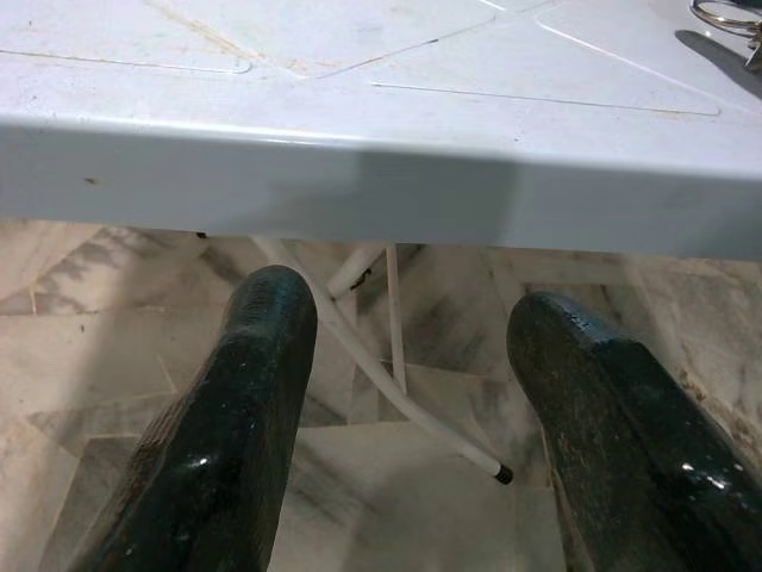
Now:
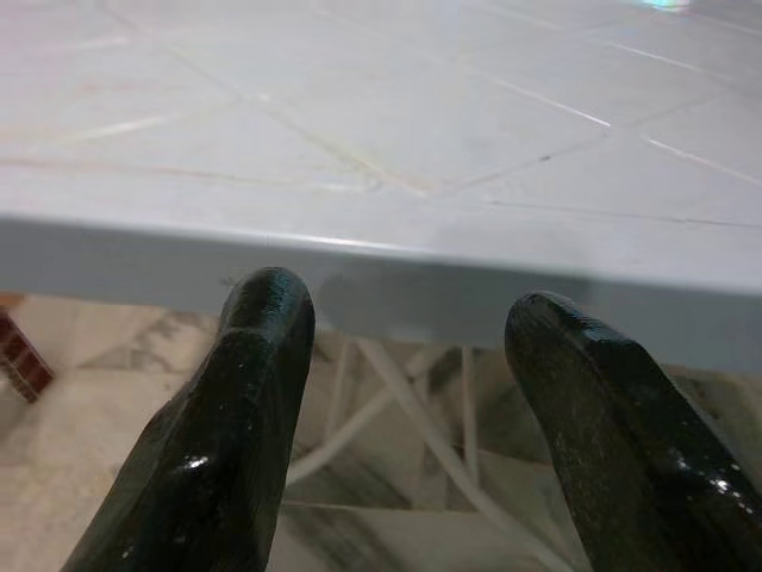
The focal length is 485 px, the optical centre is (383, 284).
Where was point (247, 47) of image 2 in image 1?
out of view
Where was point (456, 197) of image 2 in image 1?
[335, 79]
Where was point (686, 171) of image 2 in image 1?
[572, 54]
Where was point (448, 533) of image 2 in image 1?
[381, 442]
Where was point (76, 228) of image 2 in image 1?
out of view
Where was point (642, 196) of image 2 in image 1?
[527, 78]
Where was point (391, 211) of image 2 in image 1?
[263, 94]
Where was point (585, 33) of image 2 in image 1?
out of view
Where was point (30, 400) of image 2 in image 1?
out of view
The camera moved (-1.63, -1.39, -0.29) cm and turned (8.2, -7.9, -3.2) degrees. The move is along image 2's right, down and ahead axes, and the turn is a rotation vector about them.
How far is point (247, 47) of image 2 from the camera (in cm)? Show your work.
Match in image 1: out of view, so can't triangulate
Estimated depth ~ 27.9 cm
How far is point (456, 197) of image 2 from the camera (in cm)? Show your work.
Match in image 1: (335, 79)
Lens distortion: small
Corrected for the turn = (335, 79) rotated by (-8.2, 7.9, 3.2) degrees = (412, 157)
Shift in x = 412 - 456 = -44 px
Pixels from centre = 412 - 383 = 29 px
Depth = (focal length * move right - pixels from centre * move ahead) / shift = (485 * (-1.63) - 29 * (-0.29)) / (-44) = (-790.55 - (-8.41)) / (-44) = -782.14 / (-44) = 17.8 cm
